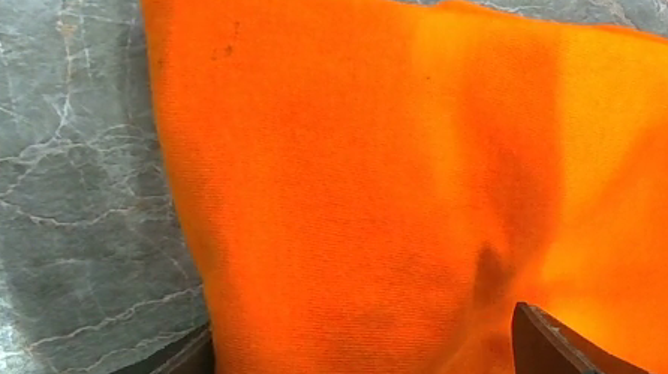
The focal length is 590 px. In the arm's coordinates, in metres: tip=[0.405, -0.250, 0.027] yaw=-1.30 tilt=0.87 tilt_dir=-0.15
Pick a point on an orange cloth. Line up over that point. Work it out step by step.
Orange cloth: at (394, 171)
Where the gripper would land: (374, 322)
Gap right in the image ≈ -0.002 m
Gap up in the image ≈ 0.038 m
Image right, in the arm's axes = (cos(yaw), sin(yaw)) = (cos(-1.30), sin(-1.30)) = (0.267, -0.964)
Image up, in the arm's axes = (-sin(yaw), cos(yaw)) = (0.964, 0.267)
Move = gap right × image right + gap up × image up = -0.002 × (0.267, -0.964) + 0.038 × (0.964, 0.267) = (0.036, 0.012) m
Target = tip + move = (0.405, -0.250) + (0.036, 0.012) = (0.441, -0.238) m
Distance to move = √(0.036² + 0.012²) = 0.038 m
Already lined up (within 0.02 m)? 0.038 ≥ 0.02, so no
